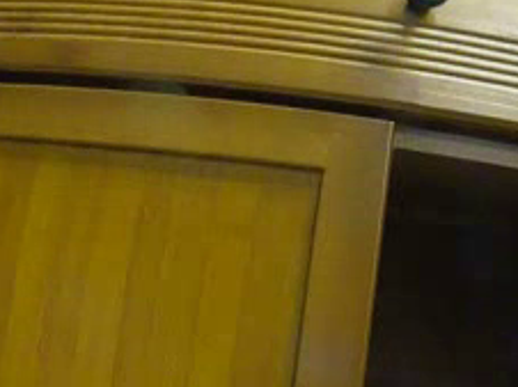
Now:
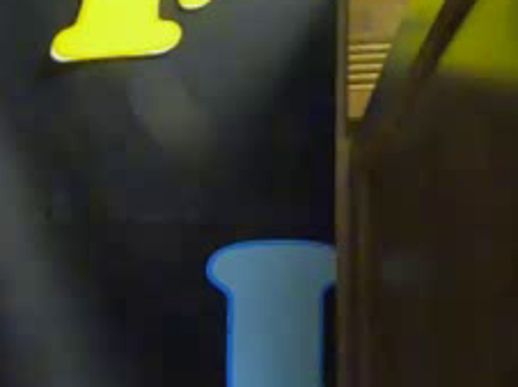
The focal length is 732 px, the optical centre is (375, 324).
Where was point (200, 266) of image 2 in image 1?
out of view
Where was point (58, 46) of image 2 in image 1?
out of view
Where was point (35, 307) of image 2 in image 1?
out of view
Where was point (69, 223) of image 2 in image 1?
out of view
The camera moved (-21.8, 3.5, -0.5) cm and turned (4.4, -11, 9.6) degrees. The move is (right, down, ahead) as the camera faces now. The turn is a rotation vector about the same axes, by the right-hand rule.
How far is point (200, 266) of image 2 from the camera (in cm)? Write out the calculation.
Match in image 1: out of view, so can't triangulate
Depth by eye ≈ 89.8 cm
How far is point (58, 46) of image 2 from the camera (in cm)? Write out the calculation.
Match in image 1: out of view, so can't triangulate
Depth by eye ≈ 91.0 cm
